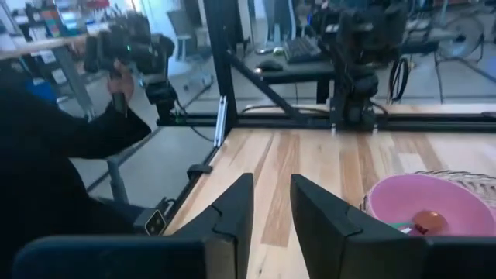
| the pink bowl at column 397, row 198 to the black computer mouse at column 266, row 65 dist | 84.5 cm. |
